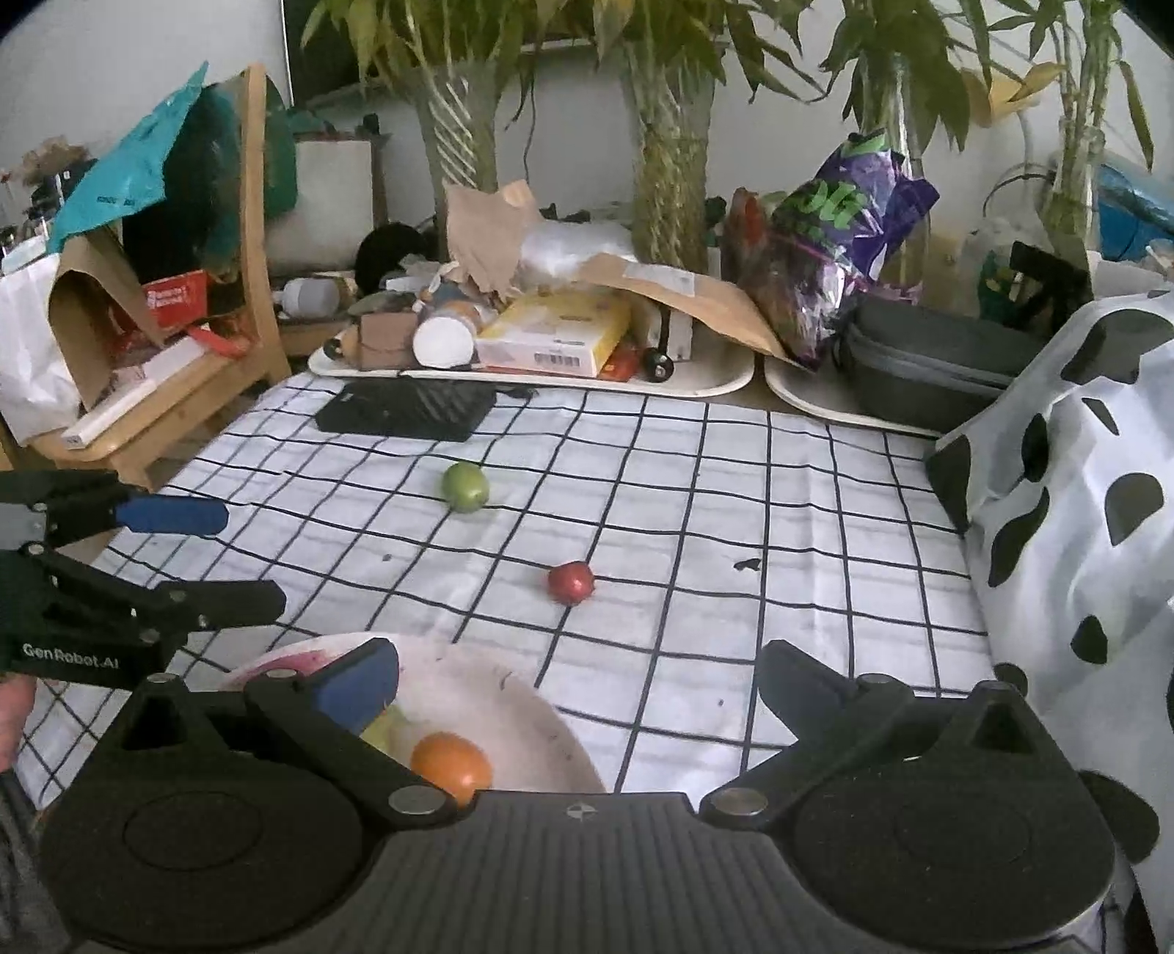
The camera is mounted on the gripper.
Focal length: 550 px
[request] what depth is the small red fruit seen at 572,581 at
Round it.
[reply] 26cm
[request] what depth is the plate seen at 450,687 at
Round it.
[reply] 21cm
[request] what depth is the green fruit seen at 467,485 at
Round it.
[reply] 31cm
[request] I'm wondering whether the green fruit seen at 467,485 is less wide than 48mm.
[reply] Yep
